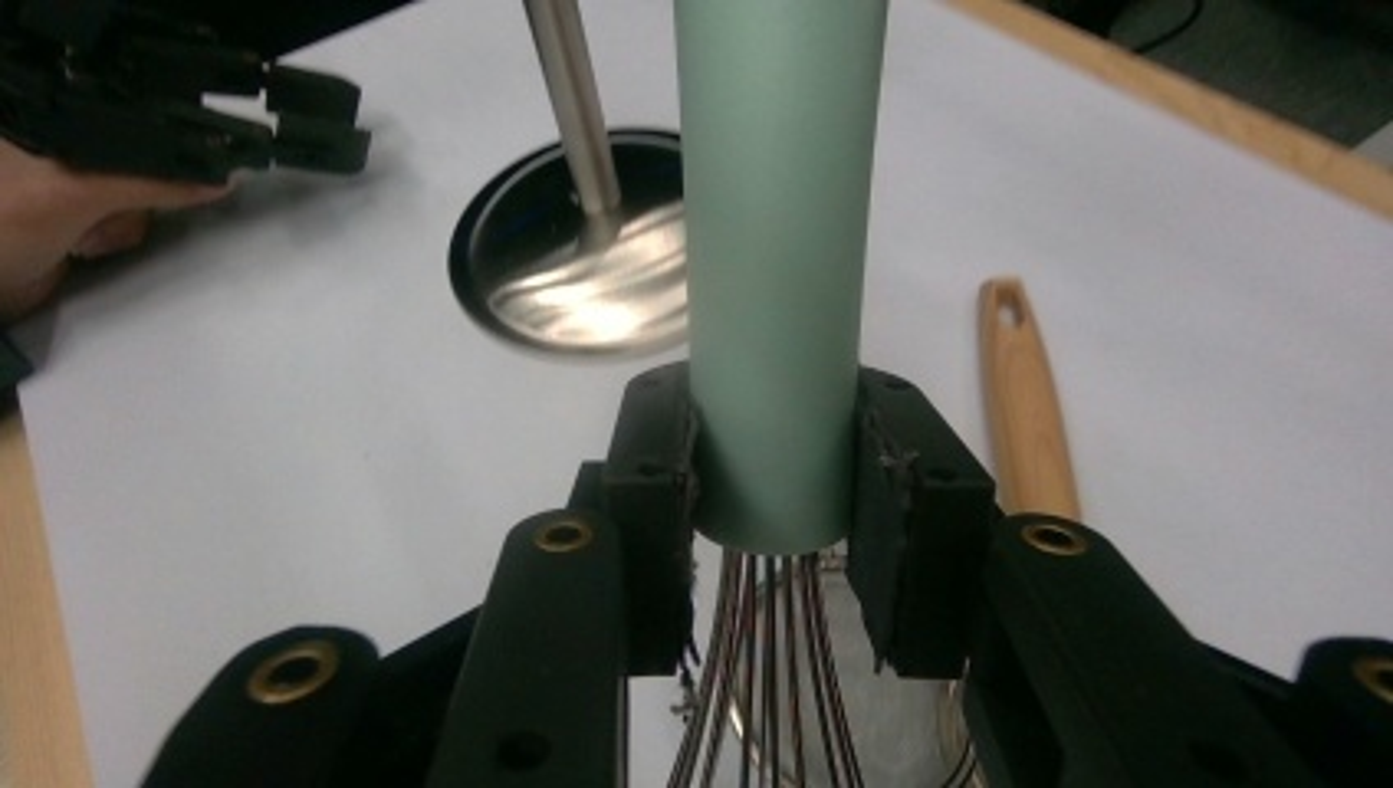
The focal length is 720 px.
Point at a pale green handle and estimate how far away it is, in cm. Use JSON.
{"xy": [776, 57], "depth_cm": 7.4}
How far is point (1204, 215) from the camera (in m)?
0.300
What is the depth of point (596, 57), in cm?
41.0
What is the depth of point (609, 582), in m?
0.063
